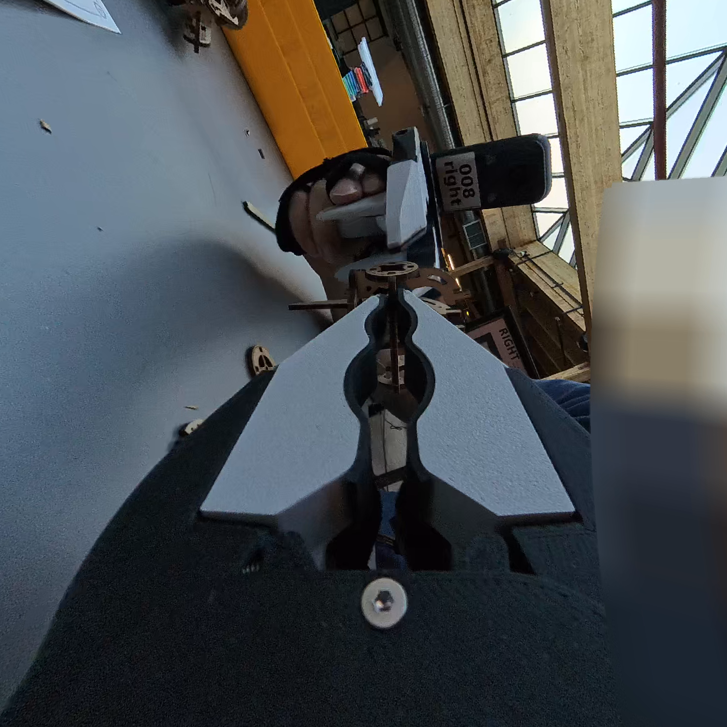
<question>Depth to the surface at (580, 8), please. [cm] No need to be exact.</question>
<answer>That's 320 centimeters.</answer>
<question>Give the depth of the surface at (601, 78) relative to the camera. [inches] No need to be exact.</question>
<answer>Its depth is about 139 inches.</answer>
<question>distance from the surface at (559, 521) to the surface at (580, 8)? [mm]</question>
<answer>5007 millimeters or so.</answer>
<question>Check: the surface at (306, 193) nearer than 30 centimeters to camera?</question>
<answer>Yes.</answer>
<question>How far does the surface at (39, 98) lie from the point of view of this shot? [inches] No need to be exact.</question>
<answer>Around 6 inches.</answer>
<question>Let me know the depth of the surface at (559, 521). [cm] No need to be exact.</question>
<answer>The depth is 6 centimeters.</answer>
